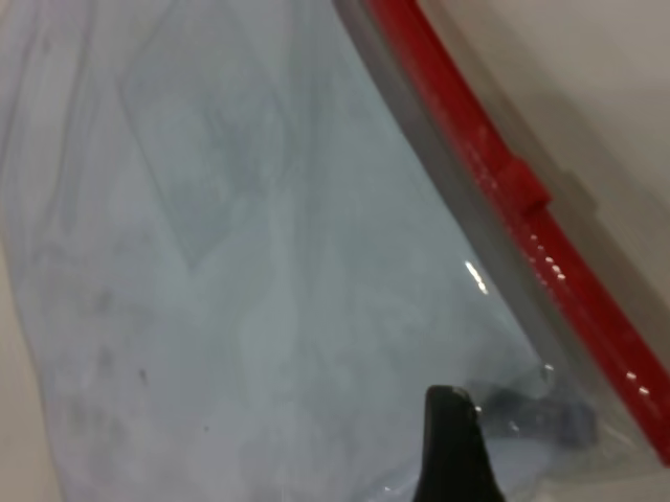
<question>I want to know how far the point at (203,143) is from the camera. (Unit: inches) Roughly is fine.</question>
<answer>9 inches</answer>
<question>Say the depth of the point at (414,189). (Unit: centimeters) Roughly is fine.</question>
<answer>17 centimeters</answer>
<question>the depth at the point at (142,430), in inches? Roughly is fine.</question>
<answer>10 inches</answer>
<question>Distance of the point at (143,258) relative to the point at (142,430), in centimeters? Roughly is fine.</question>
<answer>7 centimeters</answer>
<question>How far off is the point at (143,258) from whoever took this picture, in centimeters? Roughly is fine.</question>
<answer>25 centimeters</answer>
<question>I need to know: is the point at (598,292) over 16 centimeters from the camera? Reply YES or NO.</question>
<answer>NO</answer>
